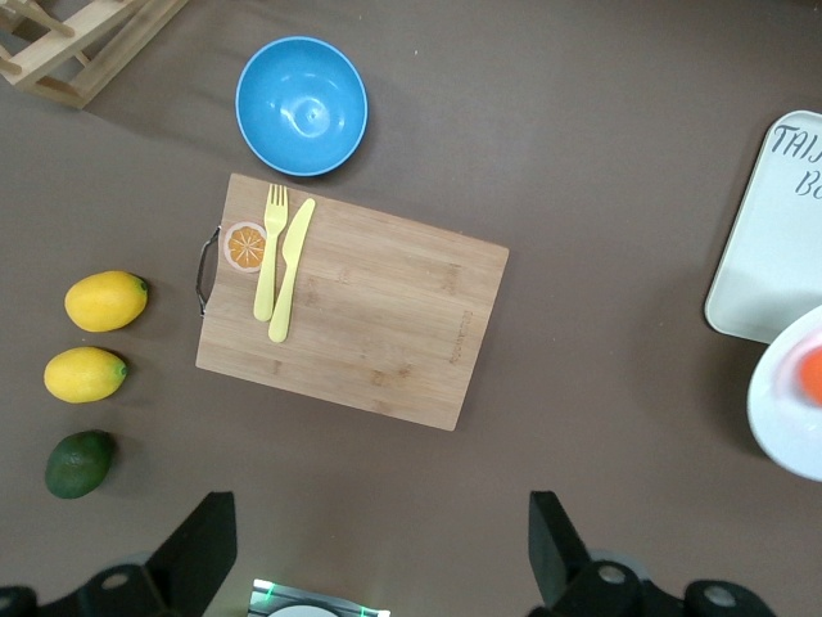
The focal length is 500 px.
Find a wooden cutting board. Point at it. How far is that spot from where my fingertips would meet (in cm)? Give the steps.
Where the fingertips would meet: at (383, 502), depth ≈ 16.4 cm
Wooden cutting board: at (394, 295), depth ≈ 58.7 cm
Forward = object depth - fingertip depth = 58.7 - 16.4 = 42.3 cm
Right of the fingertips ≈ -1.3 cm
Down from the fingertips ≈ -8.4 cm
Distance = √(forward² + right² + down²) = √(42.3² + (-1.3)² + (-8.4)²) = 43.1 cm
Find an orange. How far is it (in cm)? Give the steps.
Location: (244, 244)
Edge pixels: (238, 269), (249, 221)
Span in pixels = √((249 - 238)² + (269 - 221)²) = 49 px
Real span ≈ 5.7 cm
Distance from the camera = focal length · real span / span in pixels = 500 · 5.7 / 49 = 58.2 cm
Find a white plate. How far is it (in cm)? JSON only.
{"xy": [786, 423], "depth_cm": 59.3}
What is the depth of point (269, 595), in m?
0.684
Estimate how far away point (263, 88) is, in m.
0.525
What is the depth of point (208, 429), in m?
0.634
